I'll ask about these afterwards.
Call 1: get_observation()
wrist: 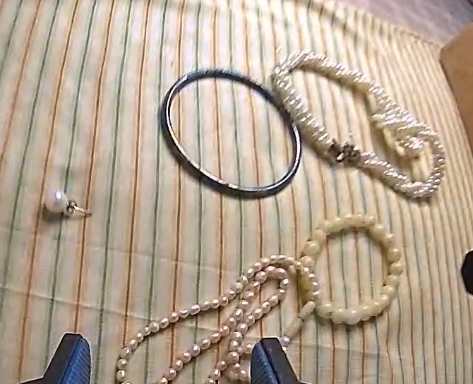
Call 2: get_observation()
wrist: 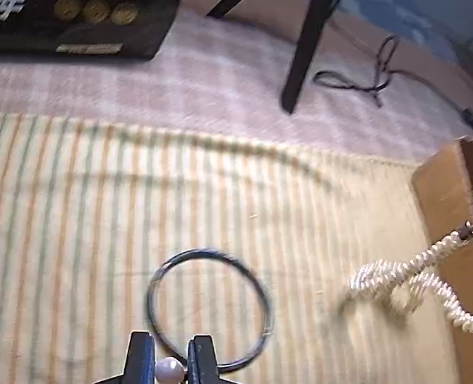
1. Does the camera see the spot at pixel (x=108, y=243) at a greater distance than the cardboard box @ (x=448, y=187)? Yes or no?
no
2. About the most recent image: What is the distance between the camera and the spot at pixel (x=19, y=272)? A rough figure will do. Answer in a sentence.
Measured from the camera, the spot at pixel (x=19, y=272) is 20 cm away.
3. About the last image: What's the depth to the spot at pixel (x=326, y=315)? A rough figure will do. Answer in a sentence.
The camera is separated from the spot at pixel (x=326, y=315) by 26 cm.
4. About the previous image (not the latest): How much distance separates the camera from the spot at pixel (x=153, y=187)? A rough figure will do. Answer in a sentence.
The camera sees the spot at pixel (x=153, y=187) at a depth of 18 cm.
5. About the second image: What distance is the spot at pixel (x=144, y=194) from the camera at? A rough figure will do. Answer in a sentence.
The camera sees the spot at pixel (x=144, y=194) at a depth of 25 cm.
